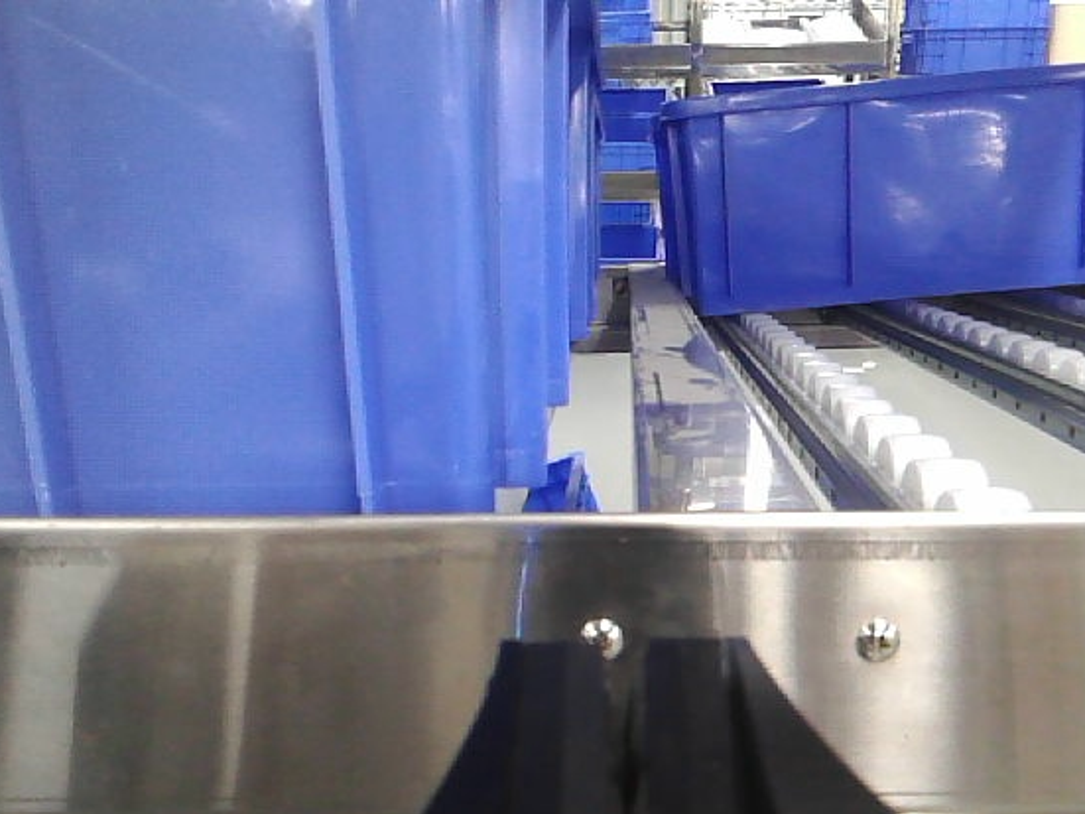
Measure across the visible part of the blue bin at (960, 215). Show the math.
True size ≈ 16.3 cm
Edge pixels: (949, 77), (967, 291)
Size in pixels = √((967 - 949)² + (291 - 77)²) = 215 px
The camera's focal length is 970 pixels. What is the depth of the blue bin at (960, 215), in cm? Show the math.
Depth = focal length × true size / size in pixels = 970 × 16.3 / 215 = 73.5 cm
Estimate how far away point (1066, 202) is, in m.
0.763
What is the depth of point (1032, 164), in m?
0.757
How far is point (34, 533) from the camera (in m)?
0.207
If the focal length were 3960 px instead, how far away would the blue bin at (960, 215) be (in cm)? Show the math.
Depth = focal length × true size / size in pixels = 3960 × 16.3 / 215 = 300.2 cm
